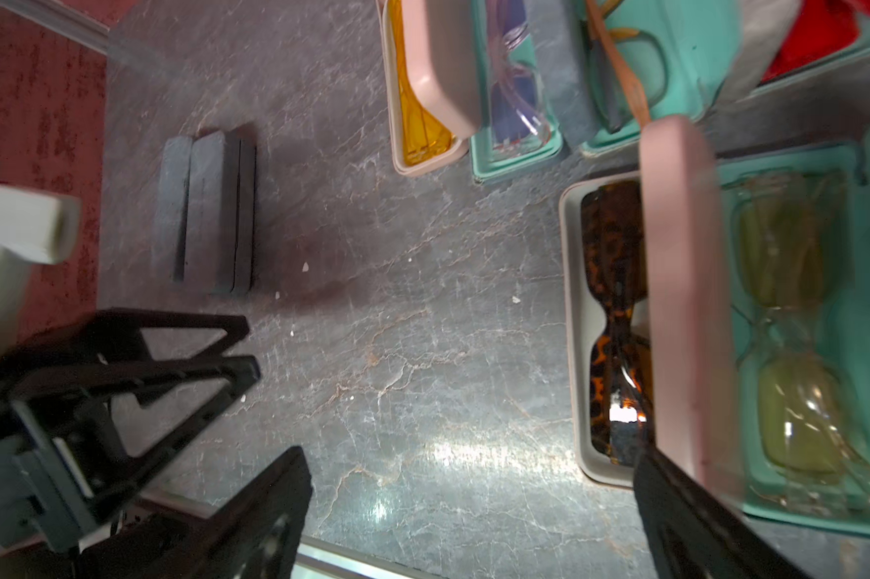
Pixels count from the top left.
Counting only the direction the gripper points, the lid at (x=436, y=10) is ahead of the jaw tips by 16.4 centimetres.
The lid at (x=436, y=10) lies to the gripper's left.
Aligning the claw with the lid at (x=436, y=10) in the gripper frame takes 2.0 centimetres to the left and 13.0 centimetres up.
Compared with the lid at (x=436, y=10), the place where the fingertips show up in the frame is lower.
